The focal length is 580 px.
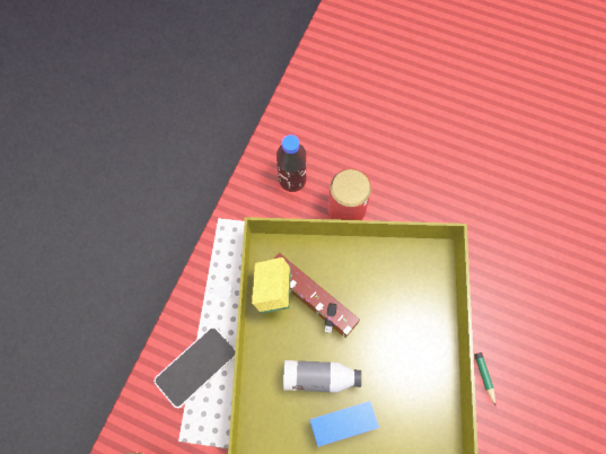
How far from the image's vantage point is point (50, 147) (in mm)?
2031

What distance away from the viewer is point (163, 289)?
1.849 metres

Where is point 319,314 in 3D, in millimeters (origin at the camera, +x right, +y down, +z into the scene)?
(31, 159, 1042)

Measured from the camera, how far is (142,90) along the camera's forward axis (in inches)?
82.95

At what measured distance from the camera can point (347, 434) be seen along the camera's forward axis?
3.121 ft

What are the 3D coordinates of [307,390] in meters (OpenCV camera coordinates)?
(0.008, 0.282, 0.983)

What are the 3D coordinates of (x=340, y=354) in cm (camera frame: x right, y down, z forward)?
(6.7, 23.1, 103.7)

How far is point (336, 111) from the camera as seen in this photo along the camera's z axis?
121.3 centimetres

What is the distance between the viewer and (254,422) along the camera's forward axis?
99.6 cm

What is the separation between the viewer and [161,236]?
1912mm

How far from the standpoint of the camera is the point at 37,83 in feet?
6.967

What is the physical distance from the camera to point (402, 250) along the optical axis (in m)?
1.105
